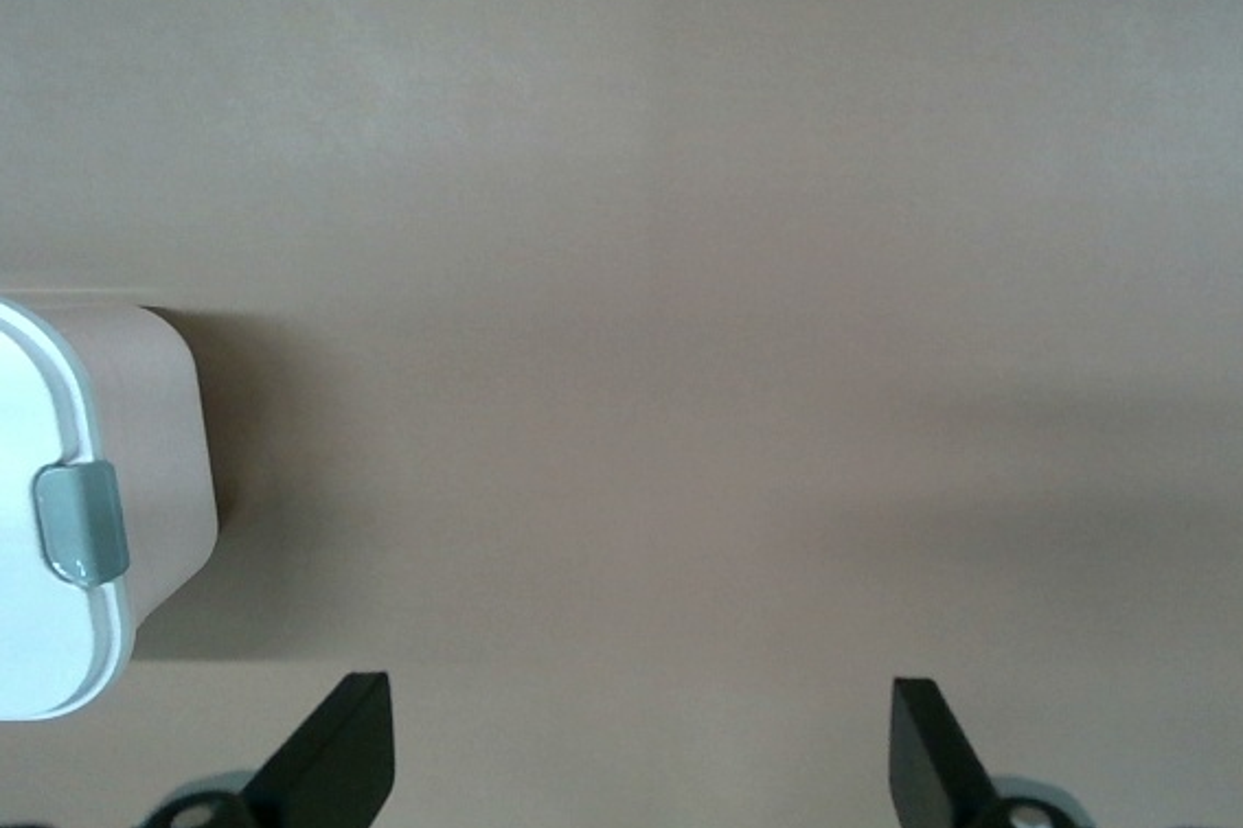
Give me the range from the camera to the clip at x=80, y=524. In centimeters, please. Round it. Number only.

41

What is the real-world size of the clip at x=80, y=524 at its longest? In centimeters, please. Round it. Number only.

6

